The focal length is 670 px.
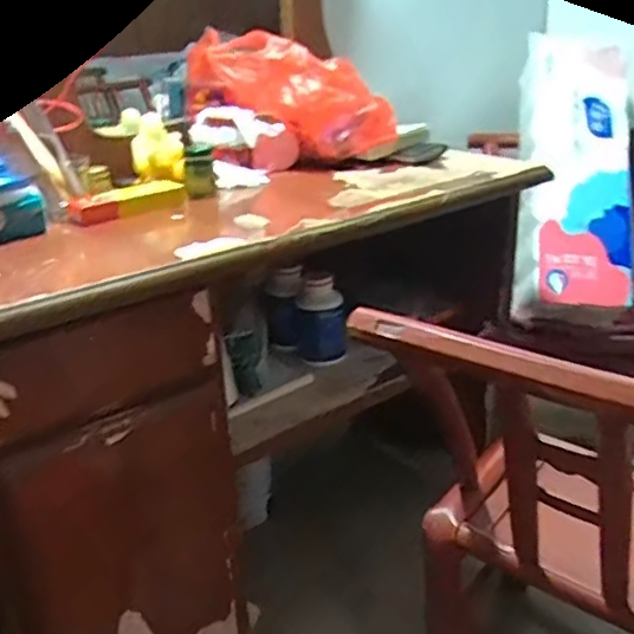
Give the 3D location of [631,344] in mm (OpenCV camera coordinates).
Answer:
(622, 55, 1327)

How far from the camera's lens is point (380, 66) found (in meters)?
1.658

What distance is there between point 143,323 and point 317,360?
0.382 metres

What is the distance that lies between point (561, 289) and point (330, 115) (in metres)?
0.535

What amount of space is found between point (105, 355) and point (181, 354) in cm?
8.2

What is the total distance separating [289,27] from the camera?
42.18 inches

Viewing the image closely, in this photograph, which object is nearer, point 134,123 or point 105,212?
point 105,212

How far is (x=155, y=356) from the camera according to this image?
69.9 cm

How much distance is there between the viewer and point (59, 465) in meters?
0.670

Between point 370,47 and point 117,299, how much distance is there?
4.037 ft

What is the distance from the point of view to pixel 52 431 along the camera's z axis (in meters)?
0.652

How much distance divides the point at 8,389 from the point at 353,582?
0.876 m

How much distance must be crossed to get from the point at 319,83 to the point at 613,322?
729 mm

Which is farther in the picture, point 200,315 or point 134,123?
point 134,123

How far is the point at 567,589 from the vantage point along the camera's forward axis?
0.776 meters

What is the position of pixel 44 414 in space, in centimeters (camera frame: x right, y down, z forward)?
(-26.0, 9.3, 63.9)

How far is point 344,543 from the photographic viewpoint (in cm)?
128.0

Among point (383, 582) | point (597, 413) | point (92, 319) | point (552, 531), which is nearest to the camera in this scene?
point (597, 413)

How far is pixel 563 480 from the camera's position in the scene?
25.60 inches

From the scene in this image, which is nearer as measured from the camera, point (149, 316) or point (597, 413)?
point (597, 413)

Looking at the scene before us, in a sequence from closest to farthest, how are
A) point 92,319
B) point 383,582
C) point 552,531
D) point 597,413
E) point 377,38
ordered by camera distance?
point 597,413 → point 92,319 → point 552,531 → point 383,582 → point 377,38

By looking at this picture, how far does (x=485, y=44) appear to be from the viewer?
1303mm

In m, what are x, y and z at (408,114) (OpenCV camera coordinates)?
(0.228, -0.504, 1.666)
